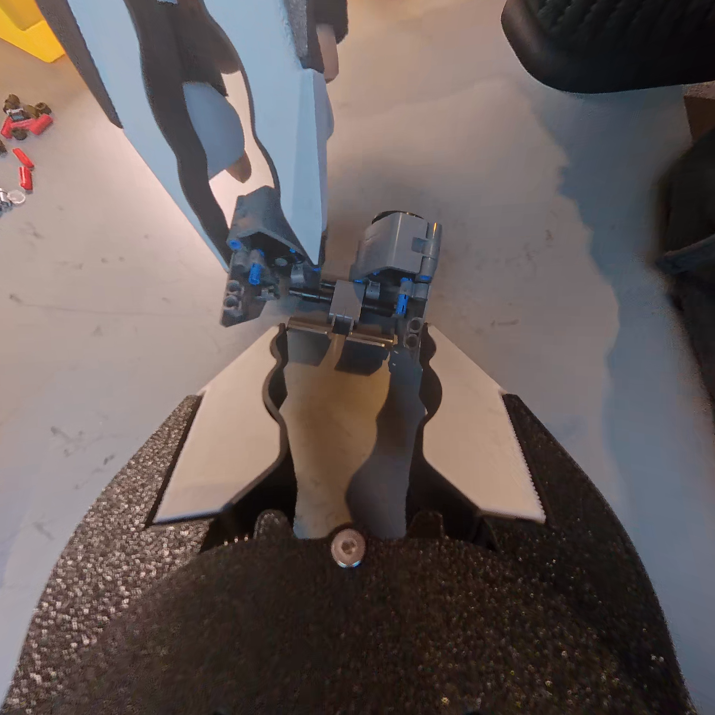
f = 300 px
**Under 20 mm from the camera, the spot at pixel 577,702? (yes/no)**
No.

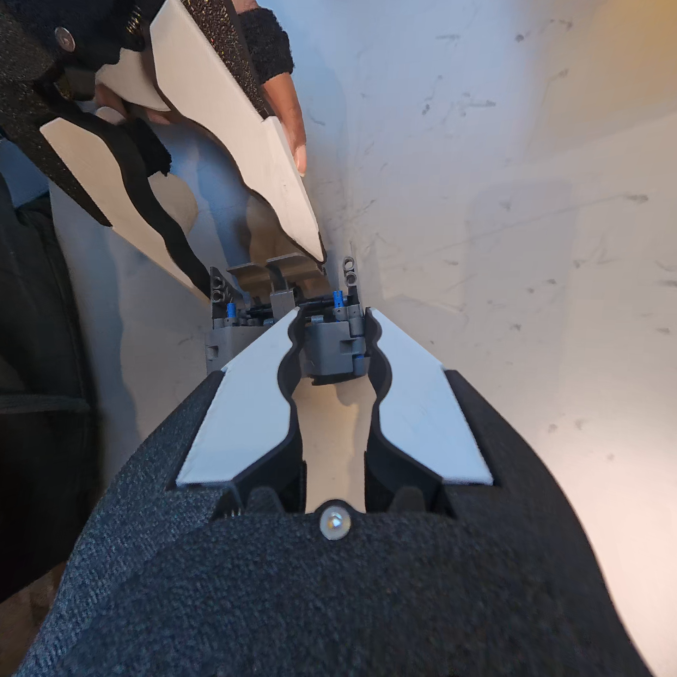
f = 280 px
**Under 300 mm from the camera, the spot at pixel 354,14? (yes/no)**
Yes.

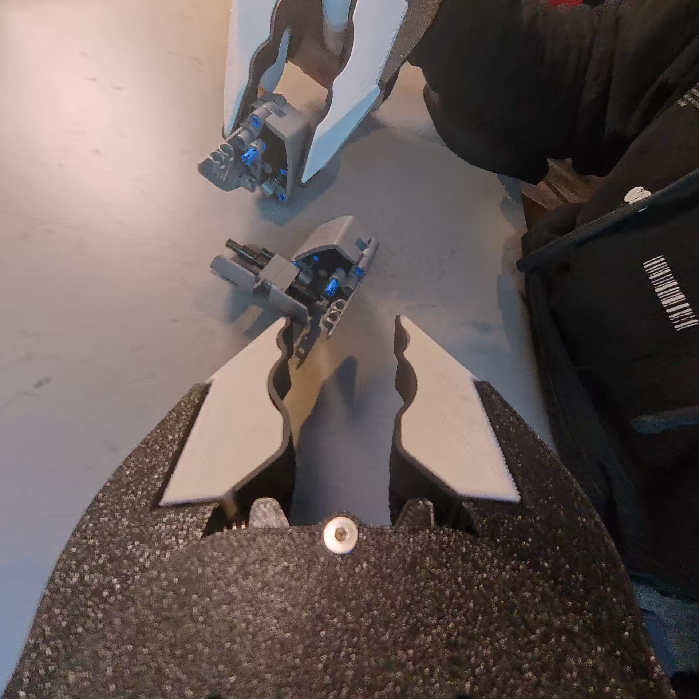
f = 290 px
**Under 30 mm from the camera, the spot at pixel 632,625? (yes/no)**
No.

